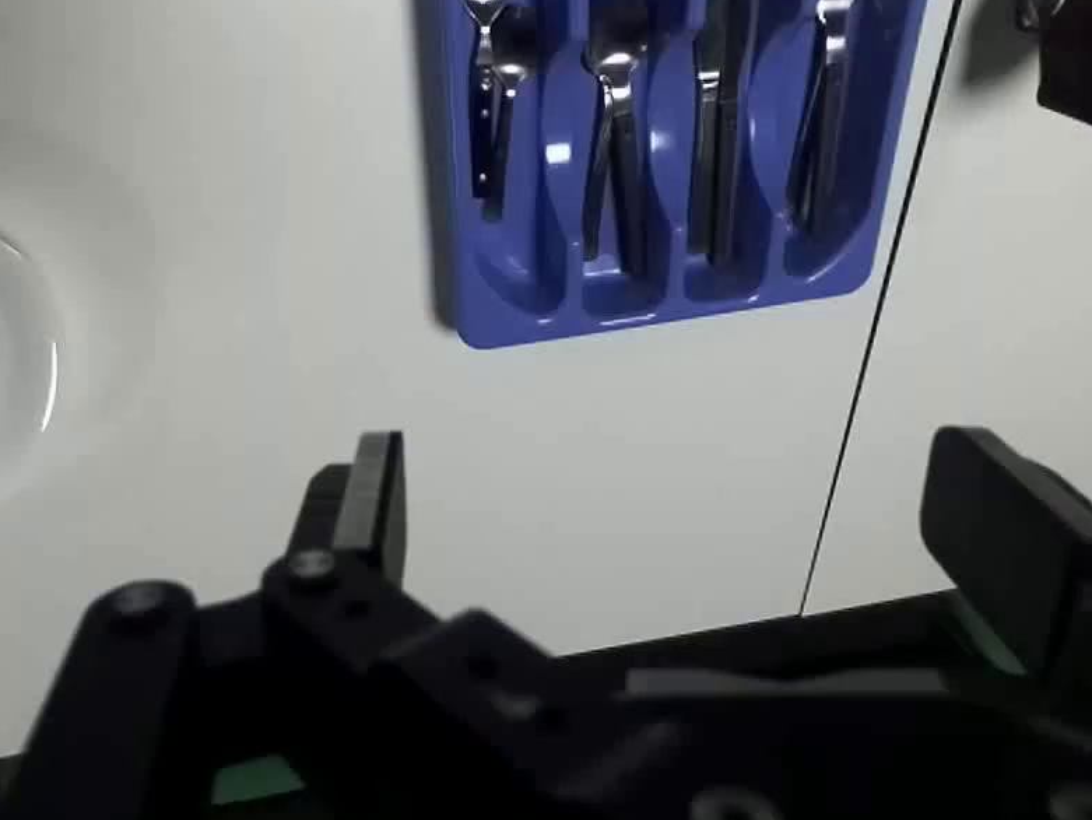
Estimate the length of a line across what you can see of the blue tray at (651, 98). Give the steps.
Actual size: about 25.0 cm
Endpoints: (443, 98), (903, 98)
Apparent size = 903 - 443 = 460 px
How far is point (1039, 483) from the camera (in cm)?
13.9
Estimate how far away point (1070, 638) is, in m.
0.128
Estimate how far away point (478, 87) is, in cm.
54.8
